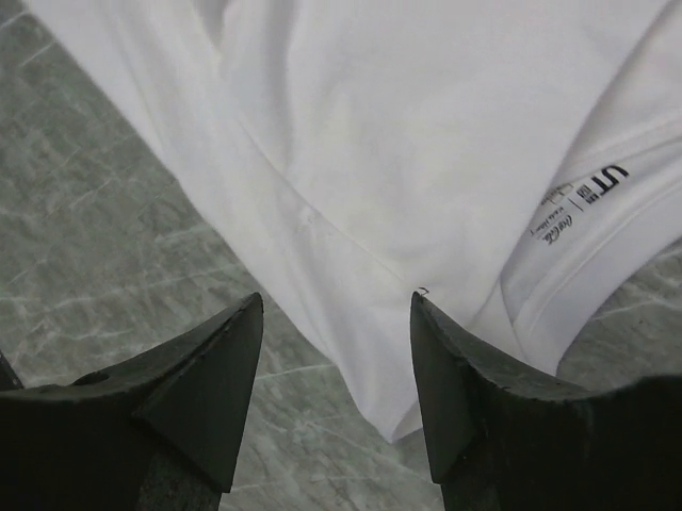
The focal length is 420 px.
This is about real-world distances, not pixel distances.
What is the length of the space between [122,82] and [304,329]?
0.623 feet

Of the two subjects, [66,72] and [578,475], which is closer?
[578,475]

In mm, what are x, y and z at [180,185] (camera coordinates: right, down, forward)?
(-109, -44, 271)

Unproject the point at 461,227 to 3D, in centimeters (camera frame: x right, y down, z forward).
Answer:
(5.9, -1.4, 21.9)

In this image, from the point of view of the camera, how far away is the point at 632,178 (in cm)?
19.4

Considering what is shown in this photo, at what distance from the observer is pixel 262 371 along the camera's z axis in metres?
0.273

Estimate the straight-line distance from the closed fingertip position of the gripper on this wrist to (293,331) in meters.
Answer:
0.120

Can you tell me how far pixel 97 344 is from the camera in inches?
12.38

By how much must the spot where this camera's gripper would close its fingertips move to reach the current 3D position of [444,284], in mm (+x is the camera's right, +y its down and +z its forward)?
(56, -2, 73)

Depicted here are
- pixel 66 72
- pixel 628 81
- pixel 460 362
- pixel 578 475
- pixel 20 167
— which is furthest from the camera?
pixel 20 167

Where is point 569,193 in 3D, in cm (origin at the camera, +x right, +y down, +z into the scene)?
(10.7, -2.9, 20.3)

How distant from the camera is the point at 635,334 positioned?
0.203 meters

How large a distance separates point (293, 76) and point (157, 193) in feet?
0.397

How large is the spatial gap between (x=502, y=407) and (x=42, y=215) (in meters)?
0.361

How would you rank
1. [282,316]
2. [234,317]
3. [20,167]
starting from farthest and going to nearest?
[20,167] → [282,316] → [234,317]

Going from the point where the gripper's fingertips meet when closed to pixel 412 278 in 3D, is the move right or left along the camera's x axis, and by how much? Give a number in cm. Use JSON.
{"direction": "right", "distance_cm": 3.9}

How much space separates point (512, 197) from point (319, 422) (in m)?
0.178

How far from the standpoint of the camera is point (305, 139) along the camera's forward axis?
23.9 centimetres

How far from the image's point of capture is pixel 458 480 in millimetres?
81

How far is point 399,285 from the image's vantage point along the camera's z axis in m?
0.222

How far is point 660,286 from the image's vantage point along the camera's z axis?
0.197 metres

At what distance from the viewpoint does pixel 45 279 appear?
0.321 meters

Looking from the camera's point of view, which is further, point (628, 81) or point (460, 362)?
point (628, 81)

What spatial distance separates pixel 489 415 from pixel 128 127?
0.292 meters

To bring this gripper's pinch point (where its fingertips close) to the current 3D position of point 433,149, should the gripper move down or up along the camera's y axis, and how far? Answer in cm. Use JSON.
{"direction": "up", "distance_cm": 7.3}

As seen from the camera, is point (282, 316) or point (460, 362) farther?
point (282, 316)

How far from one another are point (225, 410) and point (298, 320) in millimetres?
131
